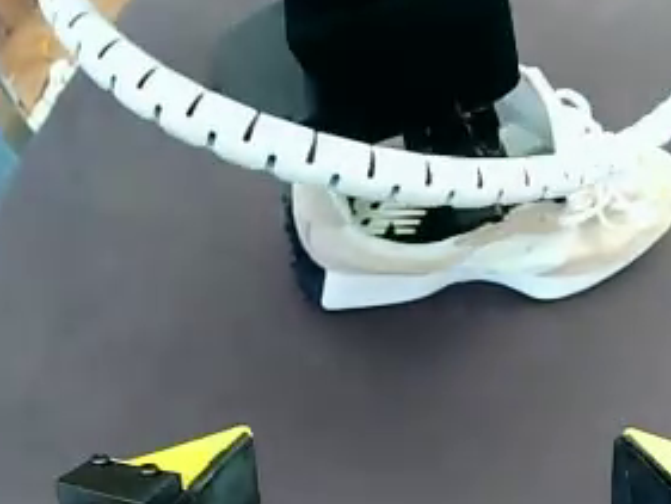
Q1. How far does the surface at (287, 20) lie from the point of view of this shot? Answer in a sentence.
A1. The camera is separated from the surface at (287, 20) by 0.133 m.

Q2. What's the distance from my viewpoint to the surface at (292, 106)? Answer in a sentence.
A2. In camera coordinates, the surface at (292, 106) has a depth of 0.167 m.

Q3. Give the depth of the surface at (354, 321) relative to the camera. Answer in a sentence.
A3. The surface at (354, 321) sits 0.342 m from the camera.

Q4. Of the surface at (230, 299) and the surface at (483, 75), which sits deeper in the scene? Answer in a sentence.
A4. Comparing the surface at (483, 75) and the surface at (230, 299), the more distant object is the surface at (230, 299).

